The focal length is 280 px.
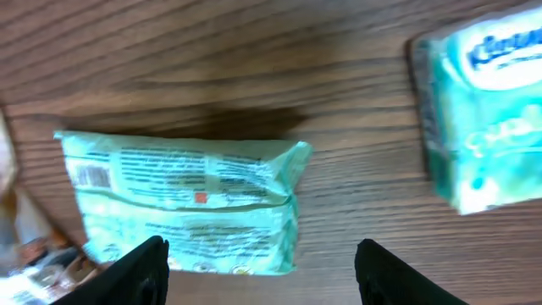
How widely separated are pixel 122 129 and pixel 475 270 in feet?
0.704

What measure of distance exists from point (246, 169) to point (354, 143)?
0.181 feet

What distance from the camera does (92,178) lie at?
0.134 meters

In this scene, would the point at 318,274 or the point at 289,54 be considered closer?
the point at 289,54

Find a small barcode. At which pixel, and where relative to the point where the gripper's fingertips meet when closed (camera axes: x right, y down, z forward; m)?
[91,177], offset (-0.087, -0.022, 0.040)

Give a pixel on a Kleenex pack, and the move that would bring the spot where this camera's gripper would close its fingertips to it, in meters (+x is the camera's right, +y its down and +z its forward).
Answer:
(487, 111), offset (0.080, -0.049, 0.005)

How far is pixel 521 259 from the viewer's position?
0.500ft

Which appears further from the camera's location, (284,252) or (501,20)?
(284,252)

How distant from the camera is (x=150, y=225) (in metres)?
0.136

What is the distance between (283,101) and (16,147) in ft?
0.508

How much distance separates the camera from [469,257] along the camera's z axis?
155 mm

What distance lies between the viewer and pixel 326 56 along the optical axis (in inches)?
4.77

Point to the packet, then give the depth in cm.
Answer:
[182,199], 12.8 cm

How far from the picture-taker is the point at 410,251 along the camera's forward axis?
0.157m

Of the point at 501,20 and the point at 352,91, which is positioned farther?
the point at 352,91

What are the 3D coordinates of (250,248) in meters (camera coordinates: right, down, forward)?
(-0.009, 0.047, 0.133)

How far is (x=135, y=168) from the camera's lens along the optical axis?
0.127m

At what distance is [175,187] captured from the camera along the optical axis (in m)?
0.127

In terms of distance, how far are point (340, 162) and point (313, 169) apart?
1.4cm

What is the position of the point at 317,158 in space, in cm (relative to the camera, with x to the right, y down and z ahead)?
(2.5, 0.4, 14.1)
